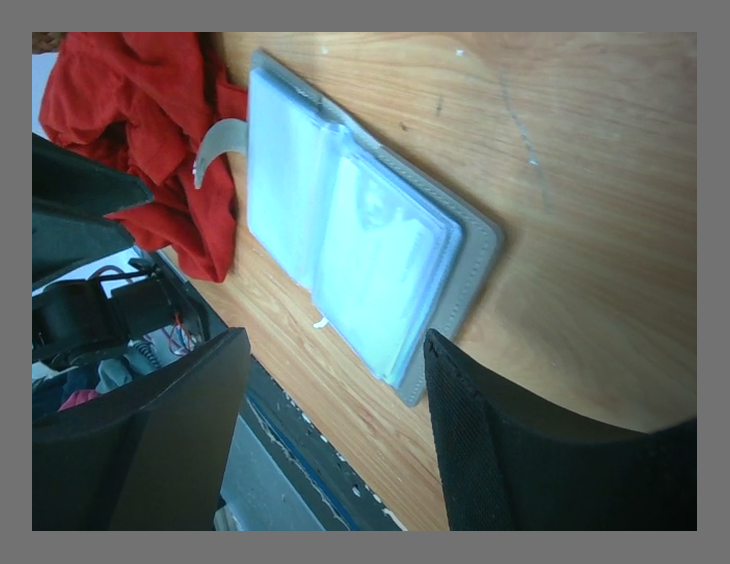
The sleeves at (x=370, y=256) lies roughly 5 centimetres from the fingertips.
